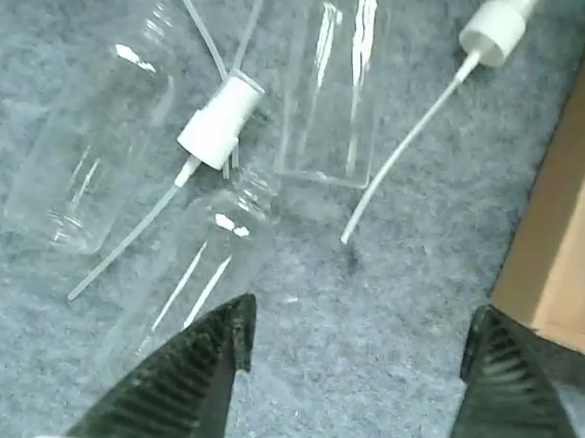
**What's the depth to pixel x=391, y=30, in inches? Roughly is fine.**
9in

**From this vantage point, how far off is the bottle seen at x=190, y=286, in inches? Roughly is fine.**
9in

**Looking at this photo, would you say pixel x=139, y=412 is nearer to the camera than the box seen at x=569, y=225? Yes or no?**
yes

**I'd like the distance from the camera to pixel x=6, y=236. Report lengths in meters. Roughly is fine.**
0.23m

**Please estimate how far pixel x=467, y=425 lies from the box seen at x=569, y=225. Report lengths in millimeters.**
137mm

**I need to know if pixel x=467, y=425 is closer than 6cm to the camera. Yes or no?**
no

